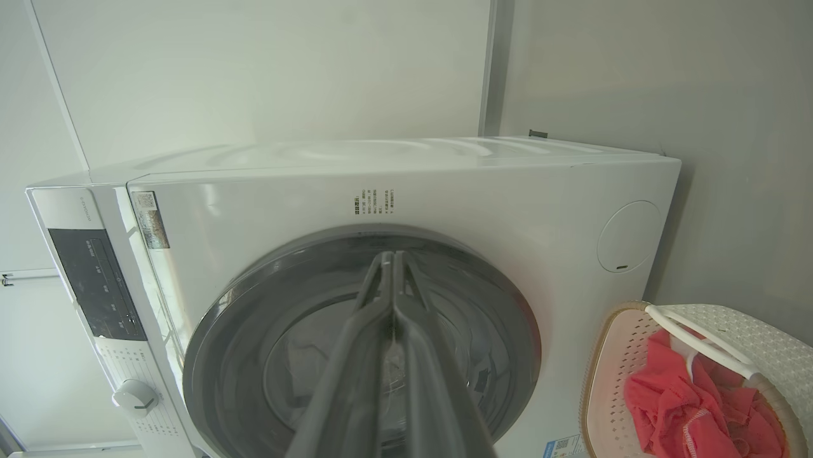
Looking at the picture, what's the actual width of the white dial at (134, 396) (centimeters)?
5.6 centimeters.
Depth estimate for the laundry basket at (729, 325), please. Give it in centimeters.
34.3 centimeters.
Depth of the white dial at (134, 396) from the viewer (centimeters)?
43.5 centimeters.
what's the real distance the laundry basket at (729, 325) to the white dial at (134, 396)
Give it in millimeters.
781 millimeters.
